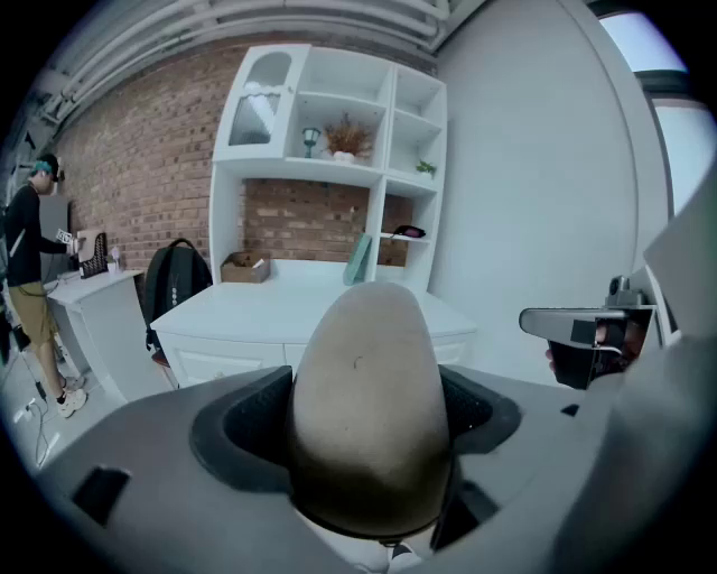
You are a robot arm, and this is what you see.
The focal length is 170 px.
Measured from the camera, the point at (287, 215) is 86 cm away.
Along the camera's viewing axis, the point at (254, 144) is 47 cm out.
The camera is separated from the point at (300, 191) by 83 cm.
